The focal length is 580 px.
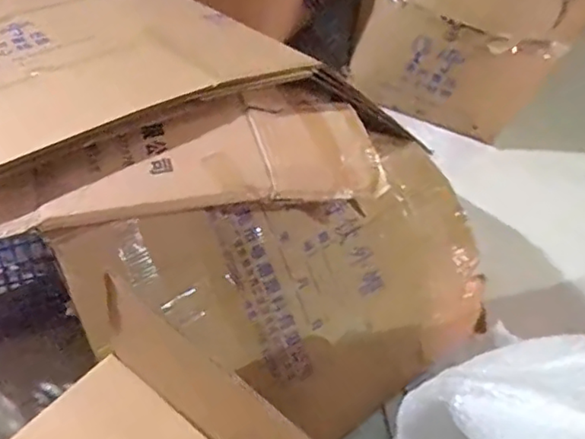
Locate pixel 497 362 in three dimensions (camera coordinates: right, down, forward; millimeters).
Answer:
(280, 198, 916)

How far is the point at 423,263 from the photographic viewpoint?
4.918ft

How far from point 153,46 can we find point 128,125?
1.330 feet

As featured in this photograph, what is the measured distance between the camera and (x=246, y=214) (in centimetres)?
113.1

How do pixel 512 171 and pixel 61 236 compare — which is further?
pixel 512 171

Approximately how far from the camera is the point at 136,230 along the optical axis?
38.45 inches

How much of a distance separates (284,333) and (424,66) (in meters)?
1.051

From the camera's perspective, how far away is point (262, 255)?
45.33 inches

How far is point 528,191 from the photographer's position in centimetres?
203.5

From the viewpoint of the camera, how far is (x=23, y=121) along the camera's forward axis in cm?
105.7

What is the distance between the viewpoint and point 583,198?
2001mm

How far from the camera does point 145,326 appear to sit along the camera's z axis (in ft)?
3.547

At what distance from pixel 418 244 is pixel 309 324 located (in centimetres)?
40.7

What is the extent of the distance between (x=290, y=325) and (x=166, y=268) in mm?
280

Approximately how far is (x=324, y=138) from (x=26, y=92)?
1.920 feet

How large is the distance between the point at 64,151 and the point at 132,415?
45.8 cm

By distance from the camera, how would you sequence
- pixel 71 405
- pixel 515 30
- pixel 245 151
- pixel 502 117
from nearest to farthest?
pixel 71 405, pixel 245 151, pixel 515 30, pixel 502 117

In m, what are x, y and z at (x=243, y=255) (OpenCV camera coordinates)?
(-0.098, 0.068, 1.131)

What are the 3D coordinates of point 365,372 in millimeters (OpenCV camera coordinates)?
(148, 328, 1347)

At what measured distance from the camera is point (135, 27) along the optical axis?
1274mm

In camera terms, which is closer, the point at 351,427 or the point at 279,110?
the point at 279,110

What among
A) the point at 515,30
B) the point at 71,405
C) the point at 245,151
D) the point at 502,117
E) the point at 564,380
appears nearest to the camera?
the point at 71,405
